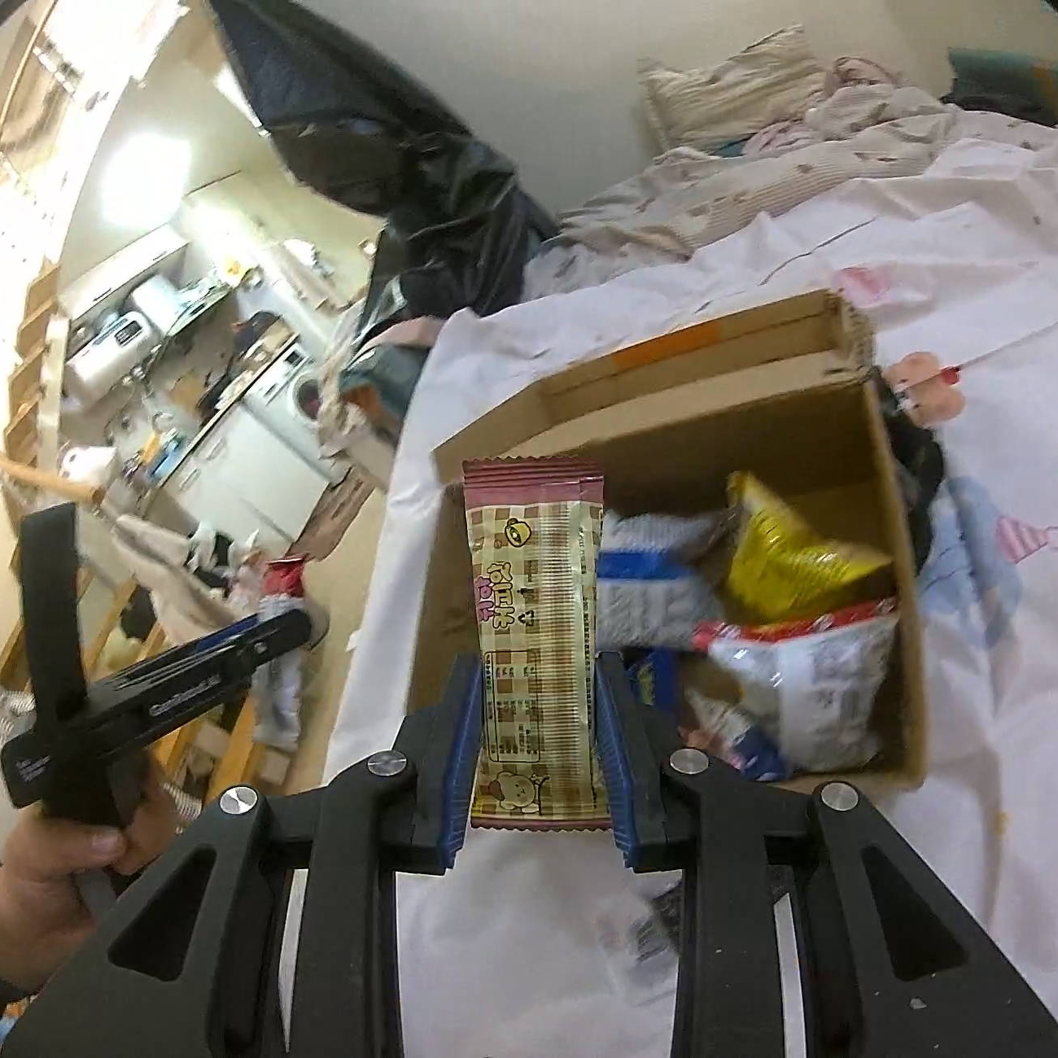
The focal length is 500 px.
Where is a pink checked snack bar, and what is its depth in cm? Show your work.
Position in the image: (539, 618)
Endpoints: (478, 645), (594, 642)
Apparent size = √((594 - 478)² + (645 - 642)²) = 116 px
Actual size ≈ 2.8 cm
Depth = focal length × actual size / apparent size = 500 × 2.8 / 116 = 12.1 cm
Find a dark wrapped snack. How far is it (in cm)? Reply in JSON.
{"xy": [657, 920], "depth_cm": 20.9}
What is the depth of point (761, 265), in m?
0.59
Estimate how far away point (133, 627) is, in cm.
154.5
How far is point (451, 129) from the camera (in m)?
0.78
